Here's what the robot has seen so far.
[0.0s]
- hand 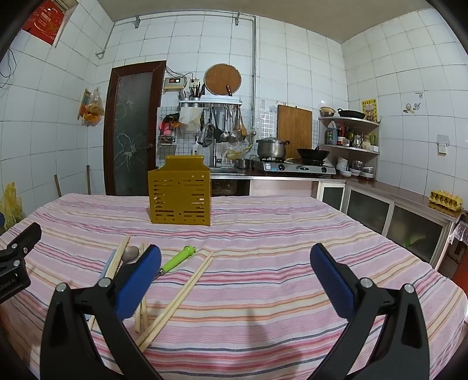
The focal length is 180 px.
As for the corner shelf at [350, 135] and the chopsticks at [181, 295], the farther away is the corner shelf.
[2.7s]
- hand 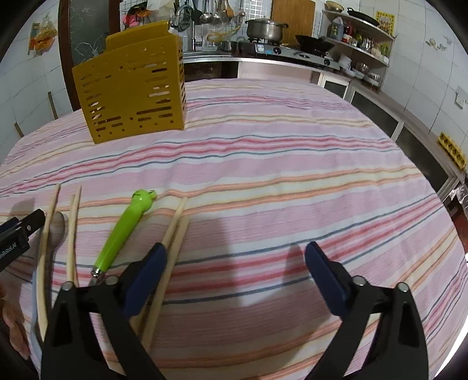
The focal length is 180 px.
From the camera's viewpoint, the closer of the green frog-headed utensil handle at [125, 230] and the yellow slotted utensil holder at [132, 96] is the green frog-headed utensil handle.
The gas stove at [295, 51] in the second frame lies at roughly 84.0 cm from the camera.
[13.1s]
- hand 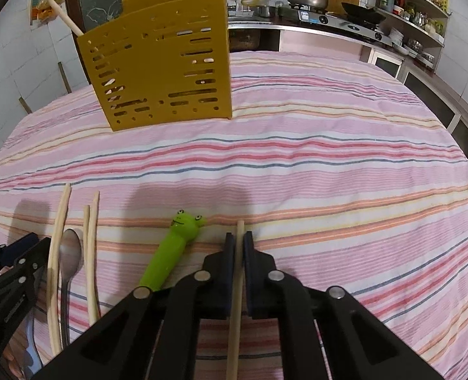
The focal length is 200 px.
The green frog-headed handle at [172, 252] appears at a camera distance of 11.1 cm.
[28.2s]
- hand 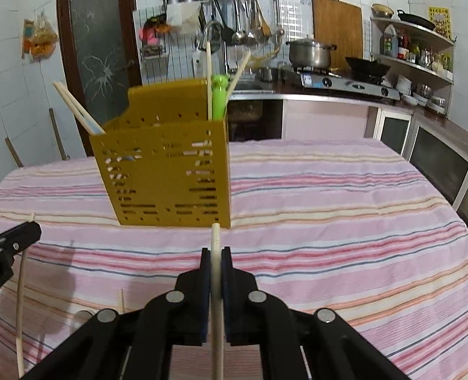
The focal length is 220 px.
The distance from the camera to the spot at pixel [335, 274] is 19.7 cm.
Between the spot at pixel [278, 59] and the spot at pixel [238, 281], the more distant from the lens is the spot at pixel [278, 59].
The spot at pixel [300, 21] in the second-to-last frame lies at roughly 68.5 cm from the camera.
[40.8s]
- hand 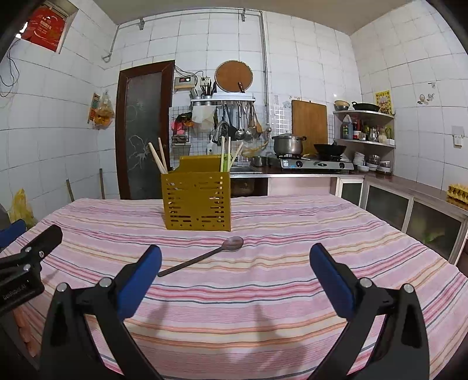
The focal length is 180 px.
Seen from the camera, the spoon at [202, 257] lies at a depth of 28.0 cm.
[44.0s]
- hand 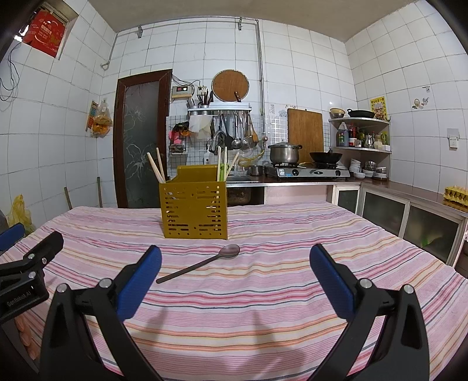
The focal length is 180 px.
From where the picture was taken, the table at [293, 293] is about 20.7 cm away.
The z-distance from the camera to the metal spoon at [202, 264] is 28.3 cm.
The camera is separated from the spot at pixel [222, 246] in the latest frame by 34.6 cm.
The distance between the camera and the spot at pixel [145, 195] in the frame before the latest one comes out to 173.0 cm.
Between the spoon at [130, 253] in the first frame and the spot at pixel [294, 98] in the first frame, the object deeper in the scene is the spot at pixel [294, 98] in the first frame.
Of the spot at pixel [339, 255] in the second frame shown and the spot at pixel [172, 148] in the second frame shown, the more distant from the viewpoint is the spot at pixel [172, 148] in the second frame shown.
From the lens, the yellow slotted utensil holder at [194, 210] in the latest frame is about 38.2 cm away.
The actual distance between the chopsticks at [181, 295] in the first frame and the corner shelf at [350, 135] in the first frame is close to 215.6 cm.
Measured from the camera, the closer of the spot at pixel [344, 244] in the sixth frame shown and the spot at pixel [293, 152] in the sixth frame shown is the spot at pixel [344, 244] in the sixth frame shown.
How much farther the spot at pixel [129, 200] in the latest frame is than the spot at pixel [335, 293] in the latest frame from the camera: 162.3 cm.
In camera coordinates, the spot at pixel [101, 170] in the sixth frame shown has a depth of 157.1 cm.
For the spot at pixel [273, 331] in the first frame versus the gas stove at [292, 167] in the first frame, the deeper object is the gas stove at [292, 167] in the first frame.
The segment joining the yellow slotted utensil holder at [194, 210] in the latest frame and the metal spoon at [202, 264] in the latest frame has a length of 13.3 cm.
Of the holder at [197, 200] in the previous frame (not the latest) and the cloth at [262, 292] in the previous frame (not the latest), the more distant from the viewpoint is the holder.
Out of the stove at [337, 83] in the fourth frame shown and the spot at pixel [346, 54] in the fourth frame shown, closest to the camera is the stove at [337, 83] in the fourth frame shown.
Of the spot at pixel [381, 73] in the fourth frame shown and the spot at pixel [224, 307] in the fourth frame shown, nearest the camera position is the spot at pixel [224, 307] in the fourth frame shown.
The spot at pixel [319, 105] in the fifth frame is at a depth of 161.5 cm.
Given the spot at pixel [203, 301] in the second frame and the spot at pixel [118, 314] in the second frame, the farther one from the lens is the spot at pixel [203, 301] in the second frame.
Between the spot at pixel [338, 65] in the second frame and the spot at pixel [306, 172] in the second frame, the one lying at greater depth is the spot at pixel [338, 65] in the second frame.
